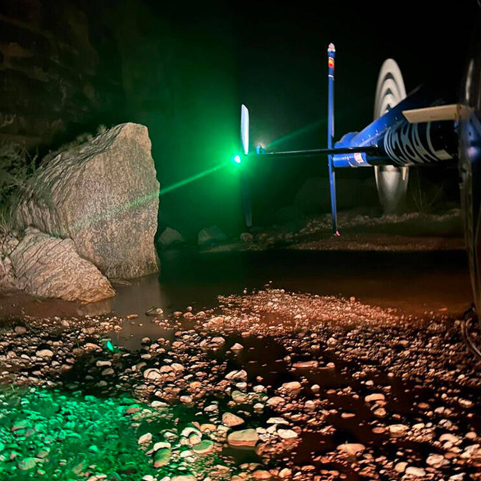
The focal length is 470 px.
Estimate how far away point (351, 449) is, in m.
2.76
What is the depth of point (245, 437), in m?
2.96
